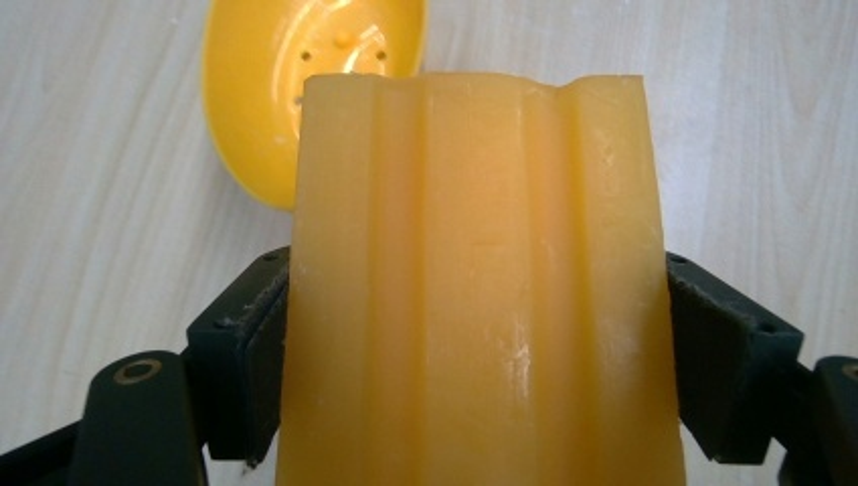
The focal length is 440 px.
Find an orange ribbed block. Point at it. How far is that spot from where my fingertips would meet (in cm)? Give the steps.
Where the fingertips would meet: pixel (466, 272), depth: about 11.4 cm
Orange ribbed block: pixel (480, 349), depth: about 7.2 cm
Forward = object depth - fingertip depth = 7.2 - 11.4 = -4.2 cm
Right of the fingertips: about -0.1 cm
Down from the fingertips: about 1.0 cm
Total distance = sqrt(forward^2 + right^2 + down^2) = sqrt((-4.2)^2 + (-0.1)^2 + 1.0^2) = 4.3 cm
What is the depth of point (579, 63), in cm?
20.2
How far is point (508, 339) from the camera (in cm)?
7.2
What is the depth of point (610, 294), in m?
0.074
